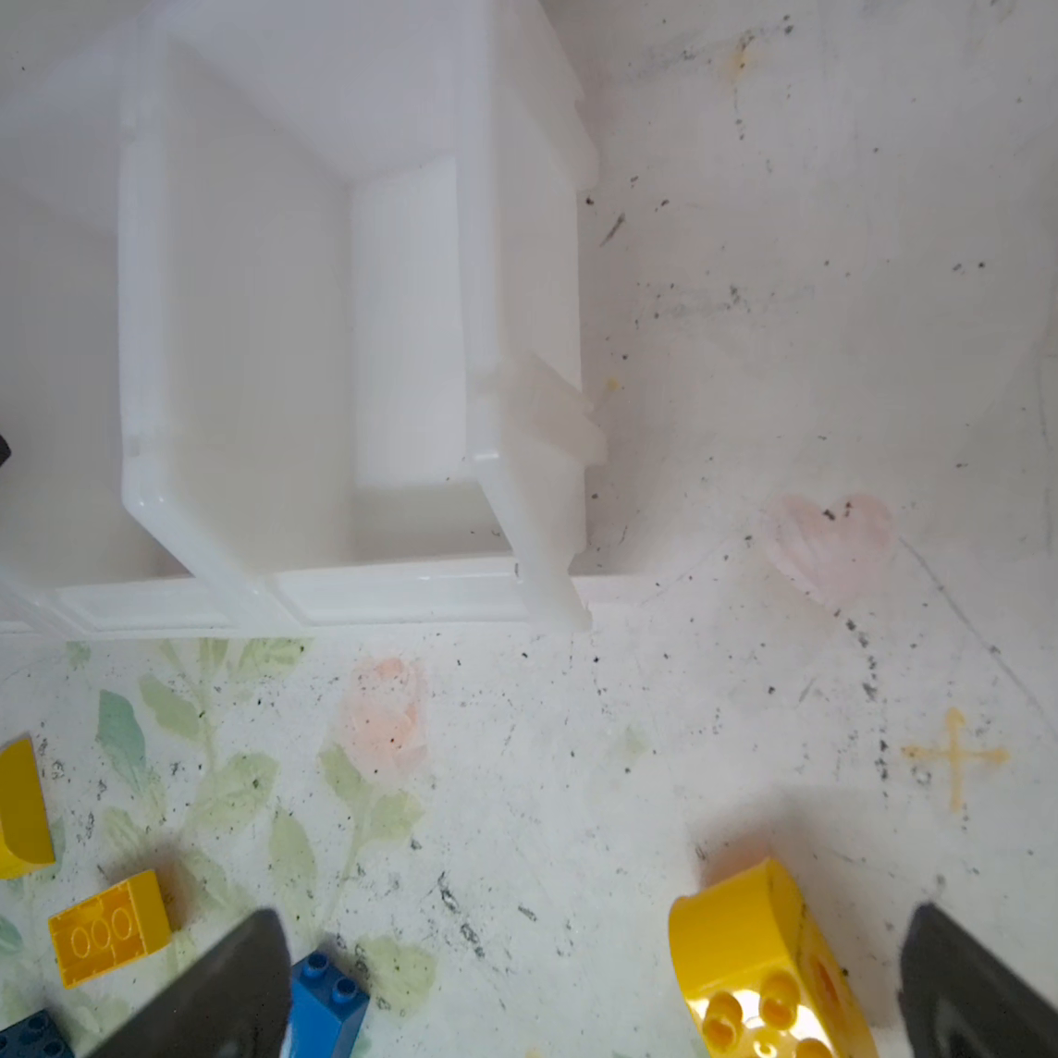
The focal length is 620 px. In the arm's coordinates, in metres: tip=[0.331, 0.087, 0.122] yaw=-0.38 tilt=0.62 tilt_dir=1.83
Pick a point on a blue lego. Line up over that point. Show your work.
Blue lego: at (329, 1003)
Where the gripper would land: (726, 761)
Offset right in the picture ≈ -0.150 m
Offset up in the picture ≈ -0.098 m
Picture right, in the arm's axes = (cos(yaw), sin(yaw)) = (cos(-0.38), sin(-0.38)) = (0.929, -0.371)
Picture up, in the arm's axes = (-sin(yaw), cos(yaw)) = (0.371, 0.929)
Move = offset right × picture right + offset up × picture up = -0.150 × (0.929, -0.371) + (-0.098) × (0.371, 0.929) = (-0.176, -0.035) m
New position = tip + move = (0.331, 0.087) + (-0.176, -0.035) = (0.155, 0.052) m
Length of the move = √((-0.176)² + (-0.035)²) = 0.179 m
Already lined up (within 0.02 m)? 0.179 ≥ 0.02, so no
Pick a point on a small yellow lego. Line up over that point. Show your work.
Small yellow lego: at (114, 930)
Where the gripper would land: (726, 761)
Offset right in the picture ≈ -0.267 m
Offset up in the picture ≈ -0.089 m
Picture right, in the arm's axes = (cos(yaw), sin(yaw)) = (cos(-0.38), sin(-0.38)) = (0.929, -0.371)
Picture up, in the arm's axes = (-sin(yaw), cos(yaw)) = (0.371, 0.929)
Move = offset right × picture right + offset up × picture up = -0.267 × (0.929, -0.371) + (-0.089) × (0.371, 0.929) = (-0.281, 0.016) m
New position = tip + move = (0.331, 0.087) + (-0.281, 0.016) = (0.050, 0.103) m
Length of the move = √((-0.281)² + 0.016²) = 0.281 m
Already lined up (within 0.02 m)? 0.281 ≥ 0.02, so no
